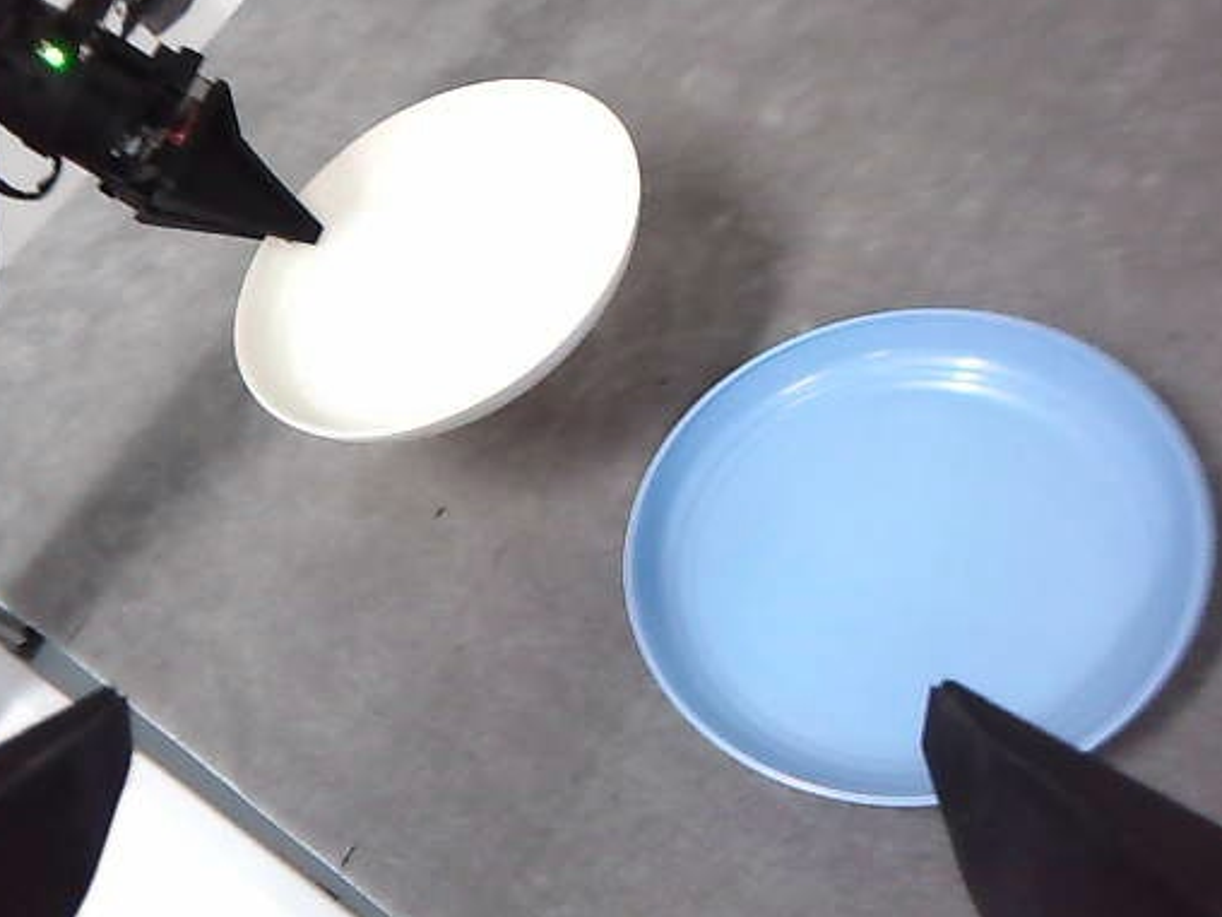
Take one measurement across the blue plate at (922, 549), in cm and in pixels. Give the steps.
Physical span ≈ 20.0 cm
Opposite edges: (638, 648), (1195, 456)
Apparent span = √((1195 - 638)² + (648 - 456)²) = 589 px
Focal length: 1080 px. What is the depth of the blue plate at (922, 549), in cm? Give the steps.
Distance = focal length × physical span / apparent span = 1080 × 20.0 / 589 = 36.7 cm
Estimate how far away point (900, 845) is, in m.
0.360
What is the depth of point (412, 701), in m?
0.463
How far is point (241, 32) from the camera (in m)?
0.838
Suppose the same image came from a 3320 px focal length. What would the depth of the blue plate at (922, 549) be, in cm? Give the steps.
Distance = focal length × physical span / apparent span = 3320 × 20.0 / 589 = 112.7 cm
